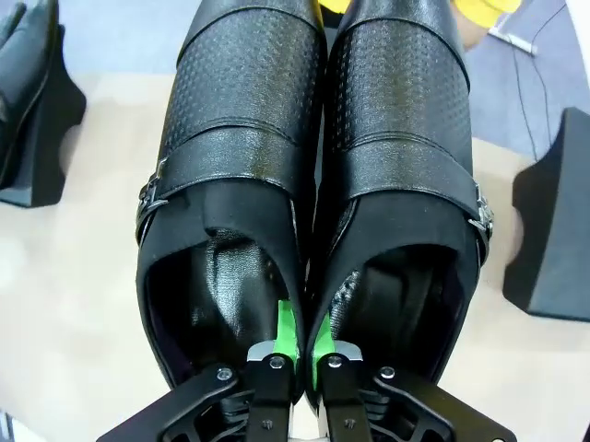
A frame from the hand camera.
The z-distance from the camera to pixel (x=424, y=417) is 7.7 cm.
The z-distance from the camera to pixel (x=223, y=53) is 11.8 cm.
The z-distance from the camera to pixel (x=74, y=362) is 36.9 cm.
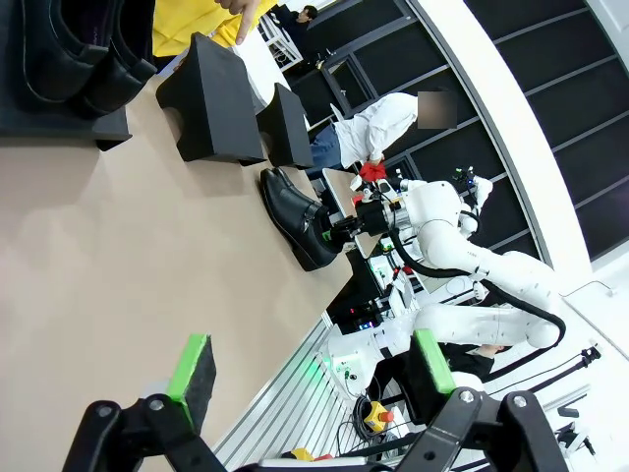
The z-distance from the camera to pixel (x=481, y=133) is 400.5 cm.
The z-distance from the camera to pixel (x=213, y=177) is 65.0 cm.
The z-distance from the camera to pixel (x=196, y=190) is 57.7 cm.
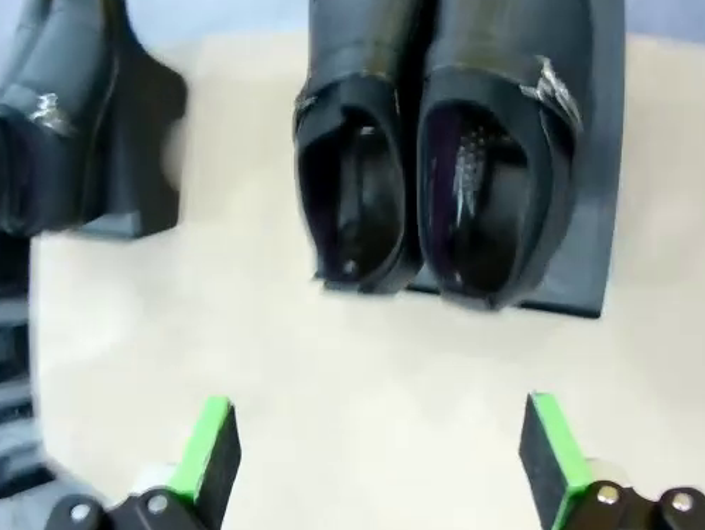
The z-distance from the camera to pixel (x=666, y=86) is 32.8 cm.
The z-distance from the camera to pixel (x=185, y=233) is 51.3 cm.
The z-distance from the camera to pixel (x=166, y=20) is 164.0 cm.
